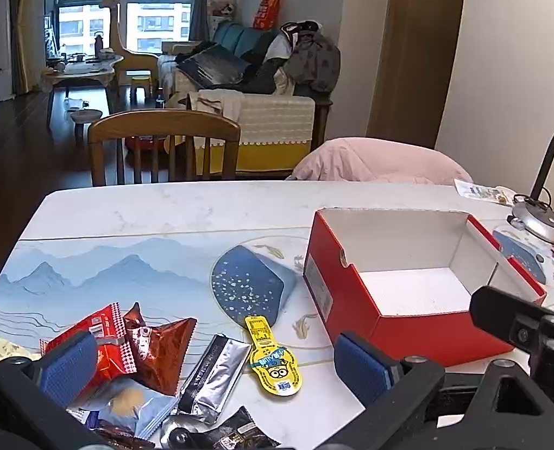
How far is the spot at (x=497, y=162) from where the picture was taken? Its depth is about 120.4 centimeters.
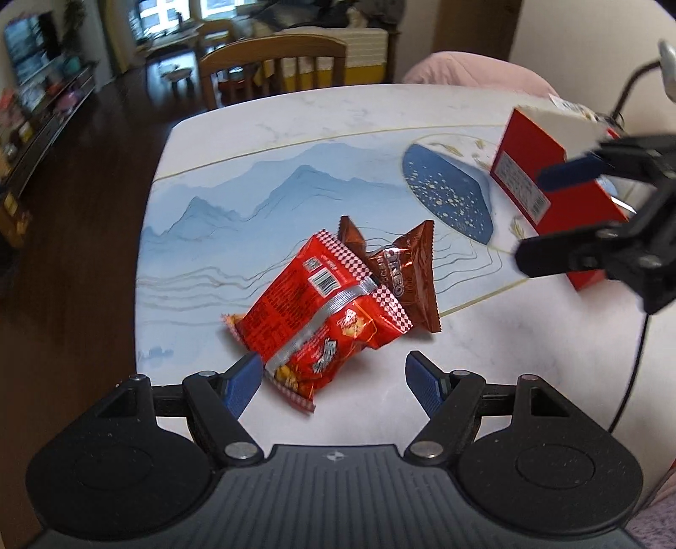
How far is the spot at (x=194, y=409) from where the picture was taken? Its depth is about 7.6 centimeters.
